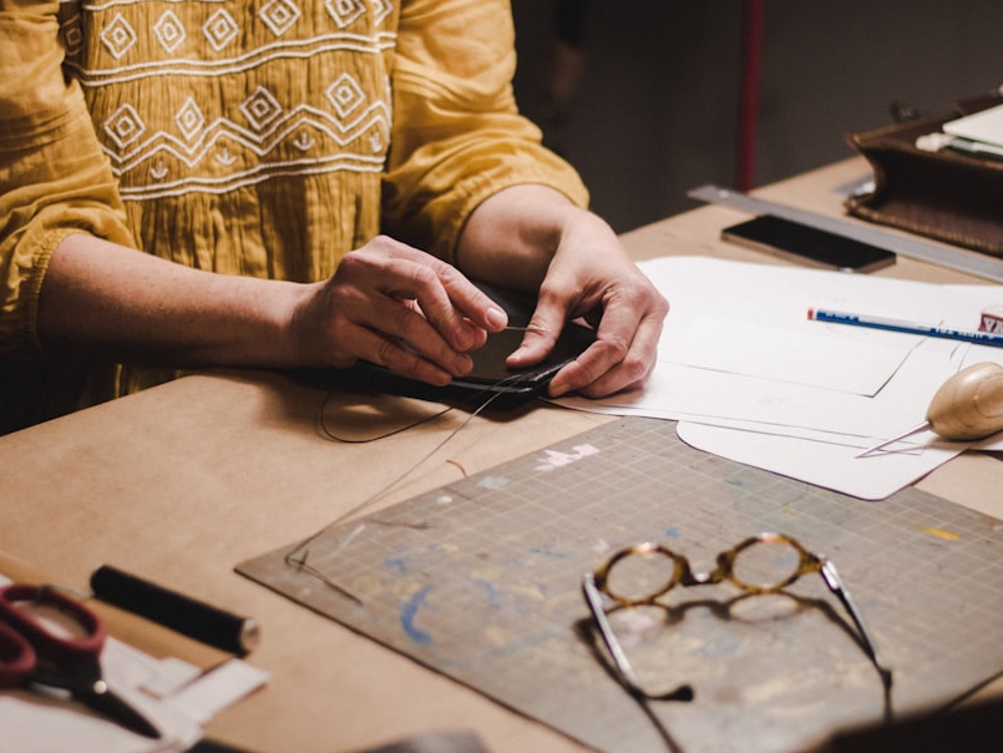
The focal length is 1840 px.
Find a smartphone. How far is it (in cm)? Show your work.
Position in the image: (808, 244)
Opposite edges: (722, 230), (892, 262)
Size in pixels = √((892 - 722)² + (262 - 230)²) = 173 px
Physical size ≈ 14.3 cm
Distance = focal length × physical size / size in pixels = 1840 × 14.3 / 173 = 152.1 cm
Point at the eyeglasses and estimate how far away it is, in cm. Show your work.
Position in the image: (732, 566)
Opposite edges: (587, 599), (839, 581)
Size in pixels = √((839 - 587)² + (599 - 581)²) = 253 px
Physical size ≈ 13.6 cm
Distance = focal length × physical size / size in pixels = 1840 × 13.6 / 253 = 98.9 cm
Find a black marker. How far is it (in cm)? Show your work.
Position in the image: (176, 611)
Opposite edges: (90, 577), (257, 643)
Size in pixels = √((257 - 90)² + (643 - 577)²) = 180 px
Physical size ≈ 9.3 cm
Distance = focal length × physical size / size in pixels = 1840 × 9.3 / 180 = 95.1 cm
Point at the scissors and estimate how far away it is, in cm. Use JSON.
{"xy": [29, 648], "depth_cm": 92.3}
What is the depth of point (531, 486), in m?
1.092
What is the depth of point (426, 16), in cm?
158.0
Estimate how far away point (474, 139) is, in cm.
157.0
